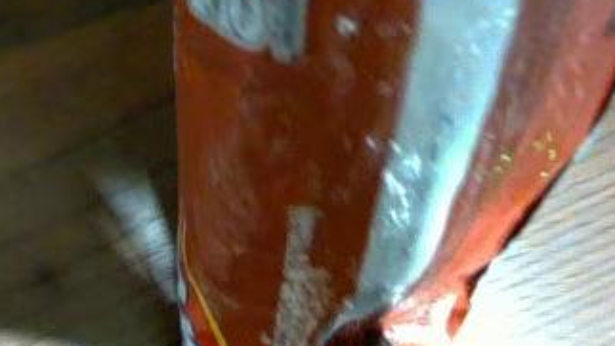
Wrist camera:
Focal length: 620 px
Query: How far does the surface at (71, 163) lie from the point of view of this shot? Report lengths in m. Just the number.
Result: 0.072
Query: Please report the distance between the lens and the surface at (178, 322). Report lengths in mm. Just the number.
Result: 93
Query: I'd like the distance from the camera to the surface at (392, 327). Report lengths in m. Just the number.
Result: 0.094
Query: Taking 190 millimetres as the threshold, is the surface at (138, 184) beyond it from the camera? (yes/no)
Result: No.
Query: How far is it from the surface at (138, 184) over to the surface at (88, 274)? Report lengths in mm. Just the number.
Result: 16
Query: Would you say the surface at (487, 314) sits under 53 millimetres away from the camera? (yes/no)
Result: No.
